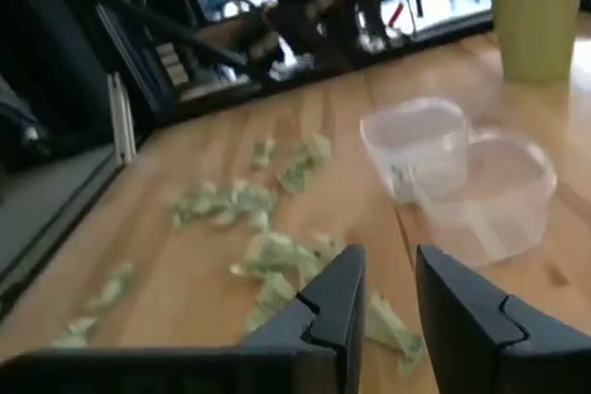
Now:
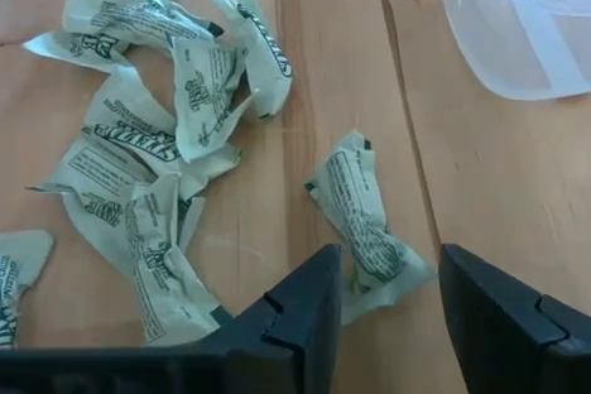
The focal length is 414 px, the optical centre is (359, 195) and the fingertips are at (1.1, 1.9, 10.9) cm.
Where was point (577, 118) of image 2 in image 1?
[505, 272]
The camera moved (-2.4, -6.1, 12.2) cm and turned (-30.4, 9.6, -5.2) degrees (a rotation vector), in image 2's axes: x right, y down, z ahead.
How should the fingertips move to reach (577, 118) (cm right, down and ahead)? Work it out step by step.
Same point in image 1: (505, 272)
Lens distortion: small
With the camera's turn undone = (505, 272) rotated by (30.4, -9.6, 5.2) degrees = (436, 57)
Parallax in x = 436 − 577 = -141 px
Pixels from centre = 436 − 359 = 77 px
Depth = (focal length × move right − pixels from centre × move ahead) / parallax = (414 × (-2.4) − 77 × 12.2) / (-141) = (-993.6 − 939.4) / (-141) = -1933 / (-141) = 13.7 cm
Right of the camera = (x − centre x) × depth / focal length = (577 − 359) × 13.7 / 414 = 7.2 cm
Down from the camera = (y − centre y) × depth / focal length = (118 − 195) × 13.7 / 414 = -2.5 cm
From the fingertips = (right, down, depth) − fingertips = (7.2, -2.5, 13.7) − (1.1, 1.9, 10.9) = (6.1, -4.4, 2.8) cm
Between the fingers? no
